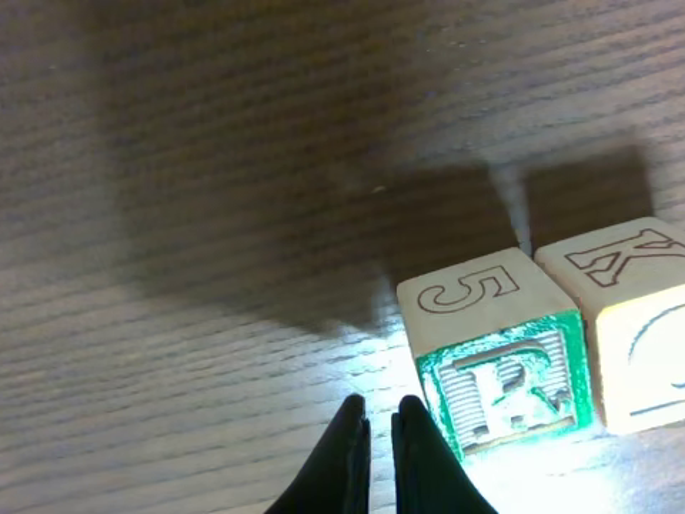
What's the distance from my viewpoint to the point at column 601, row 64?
~8.9 cm

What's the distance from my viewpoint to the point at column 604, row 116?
~9.3 cm

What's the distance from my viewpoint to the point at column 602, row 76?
~9.0 cm

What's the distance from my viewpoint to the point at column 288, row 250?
~10.5 cm

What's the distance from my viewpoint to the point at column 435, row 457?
~6.9 cm

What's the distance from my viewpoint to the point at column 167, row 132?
~9.6 cm

